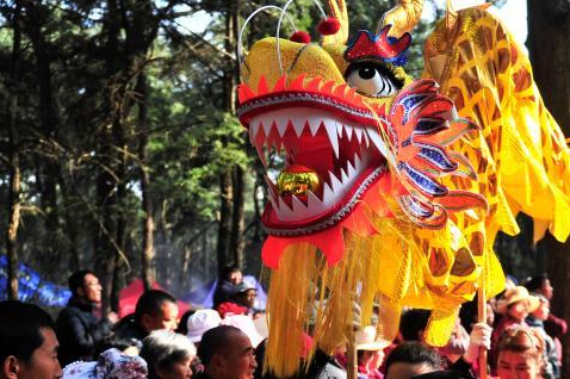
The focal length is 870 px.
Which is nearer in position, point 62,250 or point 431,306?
point 431,306

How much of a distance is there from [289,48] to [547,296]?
17.7 ft

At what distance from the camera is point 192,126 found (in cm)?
1580

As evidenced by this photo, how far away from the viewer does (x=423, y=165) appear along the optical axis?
3.39 meters

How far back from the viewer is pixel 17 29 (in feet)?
45.8

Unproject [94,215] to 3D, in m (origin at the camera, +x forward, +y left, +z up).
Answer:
(14.18, 3.01, -0.42)

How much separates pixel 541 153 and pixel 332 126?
1.92m

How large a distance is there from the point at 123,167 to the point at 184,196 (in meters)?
1.36

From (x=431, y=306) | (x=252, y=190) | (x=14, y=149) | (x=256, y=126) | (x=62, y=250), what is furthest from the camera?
(x=252, y=190)

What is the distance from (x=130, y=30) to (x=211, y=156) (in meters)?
2.99

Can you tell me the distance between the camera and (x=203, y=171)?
46.4 feet

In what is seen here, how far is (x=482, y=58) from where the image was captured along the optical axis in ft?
13.9

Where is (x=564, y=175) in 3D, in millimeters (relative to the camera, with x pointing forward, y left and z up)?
(4703, -1530, 78)

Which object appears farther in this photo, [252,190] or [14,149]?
[252,190]

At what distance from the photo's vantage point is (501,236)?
84.0ft

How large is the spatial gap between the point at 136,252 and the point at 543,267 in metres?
15.2

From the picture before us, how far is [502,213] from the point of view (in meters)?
4.17

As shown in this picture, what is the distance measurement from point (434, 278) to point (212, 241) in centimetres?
5421

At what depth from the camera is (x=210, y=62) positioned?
683 inches

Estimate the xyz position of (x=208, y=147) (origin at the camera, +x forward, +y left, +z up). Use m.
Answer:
(14.83, 1.27, 0.70)

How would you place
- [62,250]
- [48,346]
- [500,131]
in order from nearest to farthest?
[48,346] < [500,131] < [62,250]

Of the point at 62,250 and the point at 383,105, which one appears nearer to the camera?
the point at 383,105

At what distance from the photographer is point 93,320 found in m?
6.10
